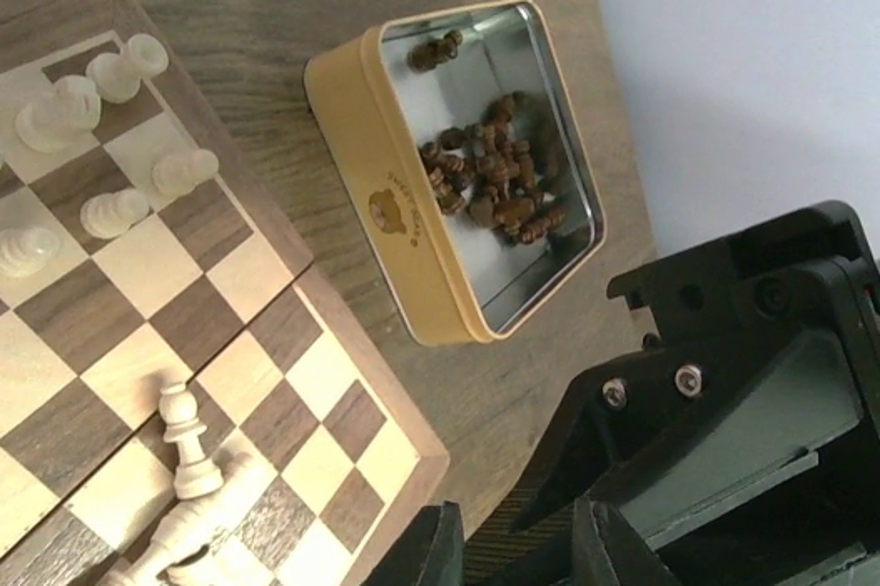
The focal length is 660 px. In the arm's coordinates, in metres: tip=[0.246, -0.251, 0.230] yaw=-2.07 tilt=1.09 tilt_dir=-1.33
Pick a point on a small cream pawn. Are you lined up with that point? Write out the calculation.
Small cream pawn: at (179, 172)
Where the gripper would land if it went straight down: (17, 491)
Gap right in the image ~ 0.032 m
Gap up in the image ~ 0.115 m
Image right, in the arm's axes = (cos(yaw), sin(yaw)) = (cos(-2.07), sin(-2.07)) = (-0.479, -0.878)
Image up, in the arm's axes = (-sin(yaw), cos(yaw)) = (0.878, -0.479)
Move = gap right * image right + gap up * image up = 0.032 * (-0.479, -0.878) + 0.115 * (0.878, -0.479) = (0.086, -0.083) m
New position = tip + move = (0.246, -0.251) + (0.086, -0.083) = (0.332, -0.334) m
Distance to move = sqrt(0.086**2 + (-0.083)**2) = 0.120 m
Lined up (within 0.02 m)? 0.120 >= 0.02, so no
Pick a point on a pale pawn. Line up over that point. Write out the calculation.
Pale pawn: at (109, 214)
Where the gripper would land if it went straight down: (17, 491)
Gap right in the image ~ 0.009 m
Gap up in the image ~ 0.092 m
Image right, in the arm's axes = (cos(yaw), sin(yaw)) = (cos(-2.07), sin(-2.07)) = (-0.479, -0.878)
Image up, in the arm's axes = (-sin(yaw), cos(yaw)) = (0.878, -0.479)
Move = gap right * image right + gap up * image up = 0.009 * (-0.479, -0.878) + 0.092 * (0.878, -0.479) = (0.076, -0.052) m
New position = tip + move = (0.246, -0.251) + (0.076, -0.052) = (0.322, -0.303) m
Distance to move = sqrt(0.076**2 + (-0.052)**2) = 0.092 m
Lined up before the move (within 0.02 m)? 0.092 >= 0.02, so no
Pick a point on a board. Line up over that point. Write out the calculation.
Board: at (209, 298)
Where the gripper would land if it went straight down: (17, 491)
Gap right in the image ~ 0.058 m
Gap up in the image ~ 0.074 m
Image right, in the arm's axes = (cos(yaw), sin(yaw)) = (cos(-2.07), sin(-2.07)) = (-0.479, -0.878)
Image up, in the arm's axes = (-sin(yaw), cos(yaw)) = (0.878, -0.479)
Move = gap right * image right + gap up * image up = 0.058 * (-0.479, -0.878) + 0.074 * (0.878, -0.479) = (0.037, -0.086) m
New position = tip + move = (0.246, -0.251) + (0.037, -0.086) = (0.283, -0.337) m
Distance to move = sqrt(0.037**2 + (-0.086)**2) = 0.094 m
Lined up before the move (within 0.02 m)? 0.094 >= 0.02, so no
